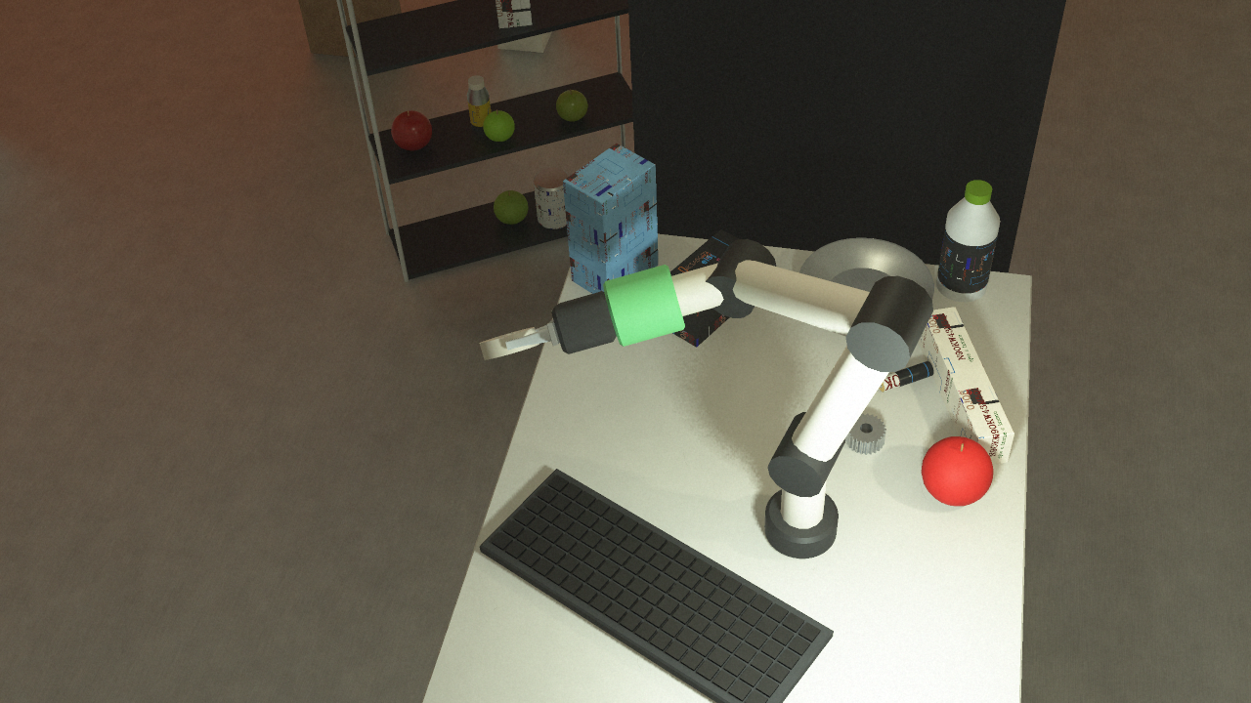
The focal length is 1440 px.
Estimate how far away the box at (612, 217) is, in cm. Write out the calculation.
Actual span ~ 11.0 cm
Edge pixels: (567, 222), (656, 213)
Apparent span = sqrt((656 - 567)**2 + (222 - 213)**2) = 89 px
Depth = focal length * actual span / apparent span = 1440 * 11.0 / 89 = 178.0 cm
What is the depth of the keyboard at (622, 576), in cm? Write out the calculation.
Actual span ~ 35.5 cm
Edge pixels: (513, 513), (799, 680)
Apparent span = sqrt((799 - 513)**2 + (680 - 513)**2) = 331 px
Depth = focal length * actual span / apparent span = 1440 * 35.5 / 331 = 154.4 cm
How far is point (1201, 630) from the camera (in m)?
2.287
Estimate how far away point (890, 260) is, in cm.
181.0
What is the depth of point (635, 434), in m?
1.647
